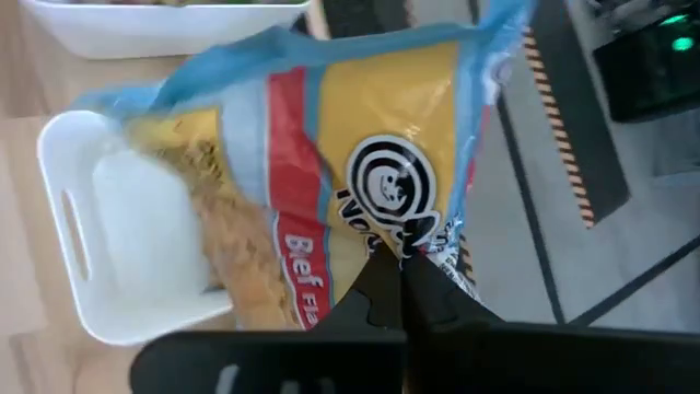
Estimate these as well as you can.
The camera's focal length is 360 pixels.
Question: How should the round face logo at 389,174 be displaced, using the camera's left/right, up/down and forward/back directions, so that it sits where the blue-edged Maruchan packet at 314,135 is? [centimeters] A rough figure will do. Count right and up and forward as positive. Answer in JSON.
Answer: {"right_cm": -2, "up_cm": 1, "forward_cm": 0}

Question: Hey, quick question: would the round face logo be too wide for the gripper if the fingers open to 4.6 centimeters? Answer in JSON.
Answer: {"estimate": false}

